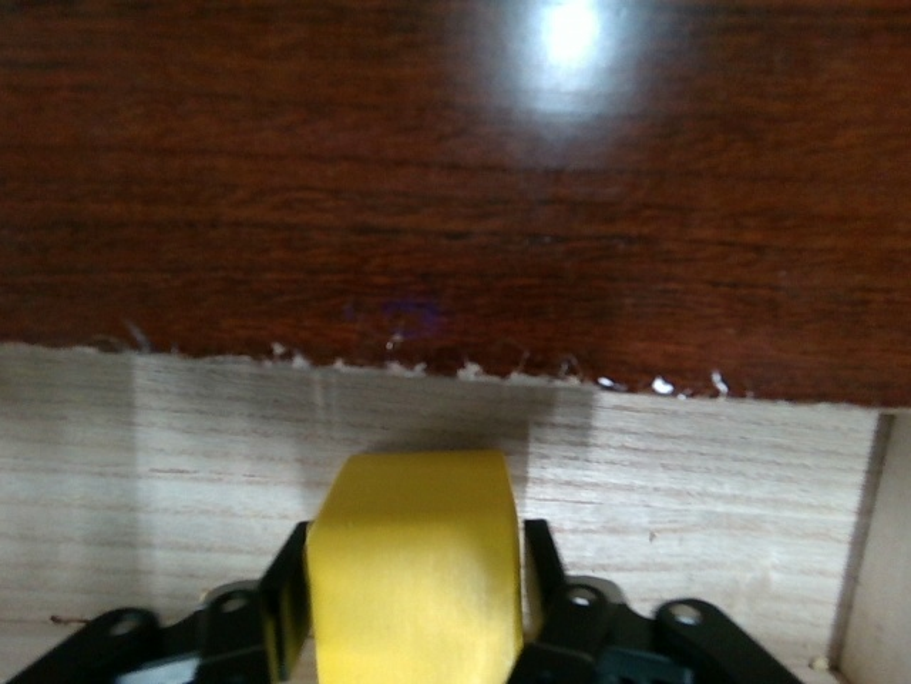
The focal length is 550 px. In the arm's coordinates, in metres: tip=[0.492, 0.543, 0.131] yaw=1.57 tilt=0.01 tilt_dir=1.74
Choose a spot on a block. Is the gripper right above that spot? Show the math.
Block: pixel (413, 570)
Going straight down, the gripper lands at: (422, 544)
Error right in the image ≈ 0.000 m
Error up in the image ≈ 0.013 m, after correcting for the viewing angle (in raw pixels, the point is below the landing spot)
Image right, in the arm's axes = (cos(yaw), sin(yaw)) = (cos(1.57), sin(1.57)) = (0.001, 1.000)
Image up, in the arm's axes = (-sin(yaw), cos(yaw)) = (-1.000, 0.001)
Move = error right * image right + error up * image up = 0.000 * (0.001, 1.000) + 0.013 * (-1.000, 0.001) = (-0.013, 0.000) m
Target = tip + move = (0.492, 0.543) + (-0.013, 0.000) = (0.479, 0.543) m
Distance to move = sqrt((-0.013)^2 + 0.000^2) = 0.013 m
Lined up (within 0.02 m)? 0.013 < 0.02, so yes
